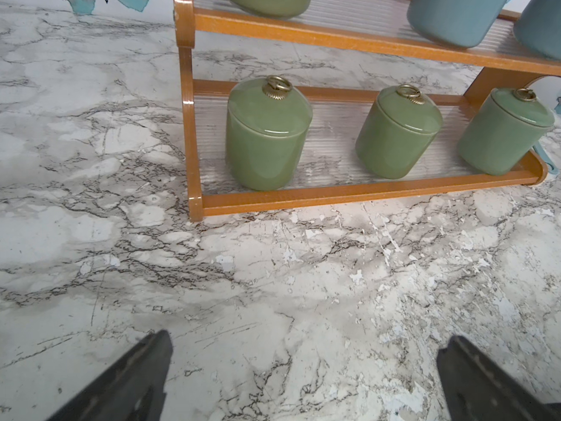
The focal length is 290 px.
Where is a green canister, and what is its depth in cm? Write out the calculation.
Location: (405, 119)
Opposite edges: (368, 112), (425, 150)
Size in pixels = sqrt((425 - 368)**2 + (150 - 112)**2) = 69 px
True size ~ 7.0 cm
Depth = focal length * true size / size in pixels = 290 * 7.0 / 69 = 29.4 cm
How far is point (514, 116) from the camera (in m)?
0.341
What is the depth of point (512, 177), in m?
0.402
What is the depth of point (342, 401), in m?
0.211
